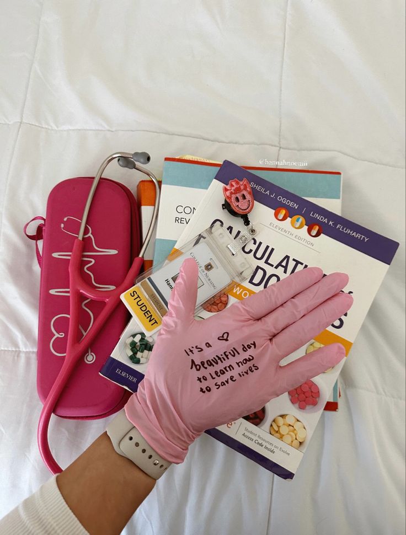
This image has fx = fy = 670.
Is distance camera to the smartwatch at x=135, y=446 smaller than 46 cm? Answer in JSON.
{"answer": false}
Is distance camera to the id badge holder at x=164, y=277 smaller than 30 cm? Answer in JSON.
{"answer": false}
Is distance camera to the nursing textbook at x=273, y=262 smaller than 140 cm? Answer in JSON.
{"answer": true}
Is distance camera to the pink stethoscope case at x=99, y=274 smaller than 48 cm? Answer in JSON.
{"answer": false}
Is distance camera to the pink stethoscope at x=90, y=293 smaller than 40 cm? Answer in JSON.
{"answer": false}
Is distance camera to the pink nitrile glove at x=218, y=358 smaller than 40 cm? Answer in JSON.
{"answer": false}
